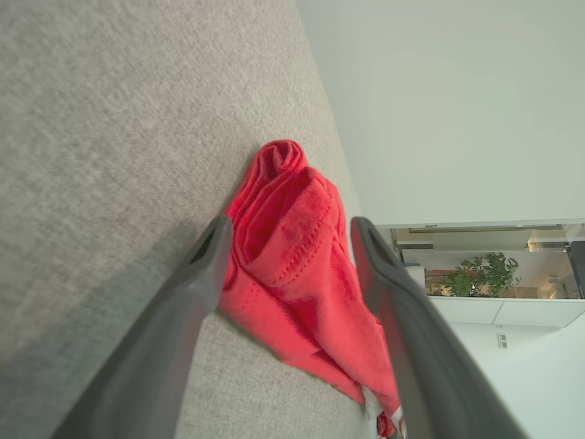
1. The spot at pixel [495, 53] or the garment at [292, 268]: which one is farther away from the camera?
The spot at pixel [495, 53].
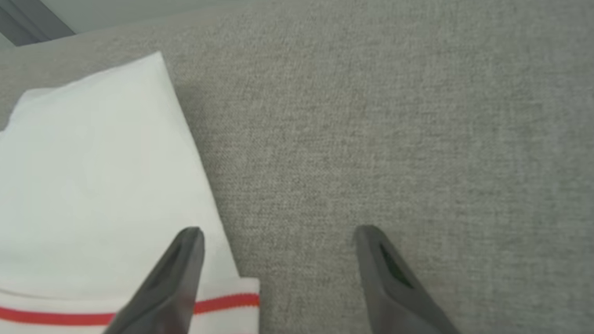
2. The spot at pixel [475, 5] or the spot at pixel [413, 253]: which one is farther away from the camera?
The spot at pixel [475, 5].
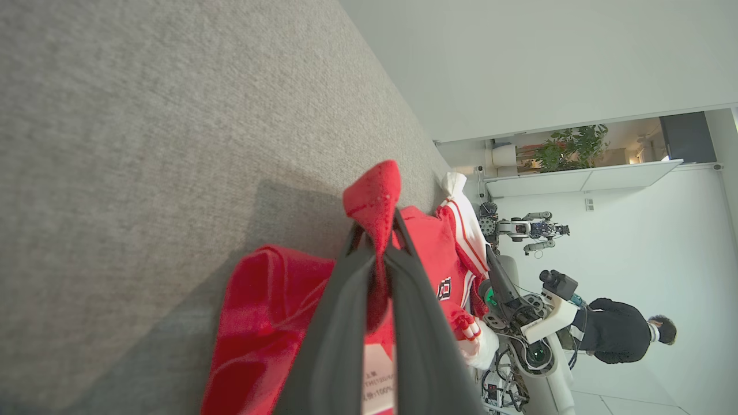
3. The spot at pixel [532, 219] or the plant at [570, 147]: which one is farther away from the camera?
The plant at [570, 147].
